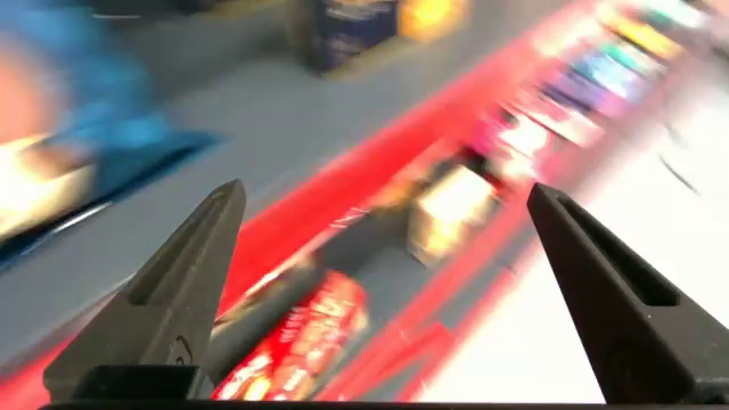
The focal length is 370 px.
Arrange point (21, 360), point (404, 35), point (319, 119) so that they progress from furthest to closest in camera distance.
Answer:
point (404, 35) > point (319, 119) > point (21, 360)

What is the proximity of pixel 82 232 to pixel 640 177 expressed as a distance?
1577 mm

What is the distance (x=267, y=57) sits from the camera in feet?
1.27

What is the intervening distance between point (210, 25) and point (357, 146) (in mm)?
291

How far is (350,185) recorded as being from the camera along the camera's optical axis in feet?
0.91

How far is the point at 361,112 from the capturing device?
31.3 centimetres

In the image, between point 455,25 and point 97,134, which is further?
point 455,25

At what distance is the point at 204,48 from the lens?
0.40 meters

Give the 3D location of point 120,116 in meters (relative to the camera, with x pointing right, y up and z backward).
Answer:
(-0.142, 0.052, -0.218)

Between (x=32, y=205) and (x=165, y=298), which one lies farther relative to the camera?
(x=32, y=205)

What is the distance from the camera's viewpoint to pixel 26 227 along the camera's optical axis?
0.645 ft

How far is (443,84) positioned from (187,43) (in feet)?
0.93

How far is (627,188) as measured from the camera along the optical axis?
127.3 cm

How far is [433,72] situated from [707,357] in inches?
12.86

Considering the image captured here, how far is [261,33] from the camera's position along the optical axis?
1.399ft

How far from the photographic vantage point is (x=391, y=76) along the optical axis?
35.0cm

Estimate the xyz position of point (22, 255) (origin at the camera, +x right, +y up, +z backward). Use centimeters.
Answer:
(-19.3, -2.9, -21.1)

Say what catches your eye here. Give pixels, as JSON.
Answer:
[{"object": "red tube", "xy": [299, 334]}]
